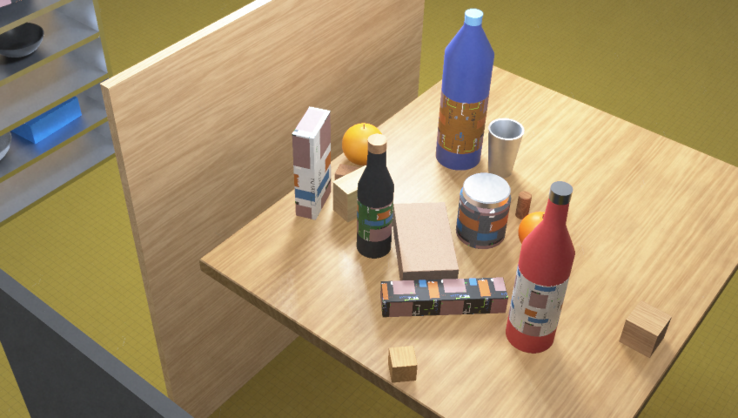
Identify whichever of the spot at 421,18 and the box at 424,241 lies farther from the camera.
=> the spot at 421,18
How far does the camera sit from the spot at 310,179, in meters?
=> about 1.51m
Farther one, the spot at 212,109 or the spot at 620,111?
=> the spot at 620,111
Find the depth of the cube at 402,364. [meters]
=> about 1.29m
